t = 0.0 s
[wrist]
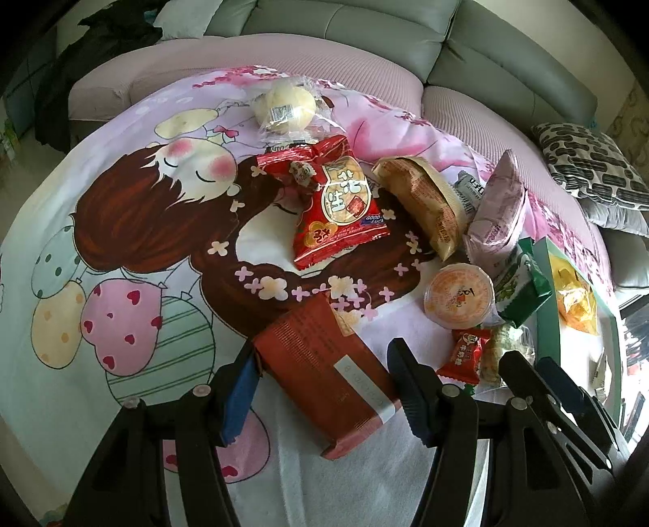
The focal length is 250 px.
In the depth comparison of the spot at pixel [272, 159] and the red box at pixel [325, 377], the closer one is the red box at pixel [325, 377].
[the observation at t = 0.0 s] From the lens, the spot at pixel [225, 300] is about 13.1 cm away.
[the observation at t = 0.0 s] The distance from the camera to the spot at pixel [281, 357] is 9.9 cm.
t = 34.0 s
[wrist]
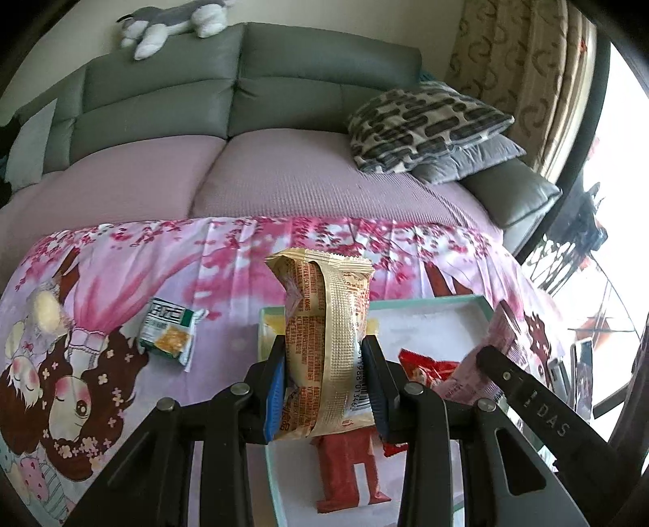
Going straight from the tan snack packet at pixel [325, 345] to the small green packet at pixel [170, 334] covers 18.0 cm.
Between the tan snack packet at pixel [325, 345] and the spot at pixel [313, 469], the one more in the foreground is the tan snack packet at pixel [325, 345].
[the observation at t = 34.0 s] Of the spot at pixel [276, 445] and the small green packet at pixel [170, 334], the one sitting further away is the small green packet at pixel [170, 334].
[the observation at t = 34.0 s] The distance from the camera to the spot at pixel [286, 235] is 34.6 cm.
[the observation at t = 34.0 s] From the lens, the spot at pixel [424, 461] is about 4.4 cm away.
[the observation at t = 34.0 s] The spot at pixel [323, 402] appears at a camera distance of 9.4 cm.
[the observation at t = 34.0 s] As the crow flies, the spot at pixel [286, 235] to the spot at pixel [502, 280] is 38.1 cm.
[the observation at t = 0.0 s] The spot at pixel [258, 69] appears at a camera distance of 29.2 cm.
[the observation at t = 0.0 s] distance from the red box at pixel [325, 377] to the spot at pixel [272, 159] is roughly 12.7 cm
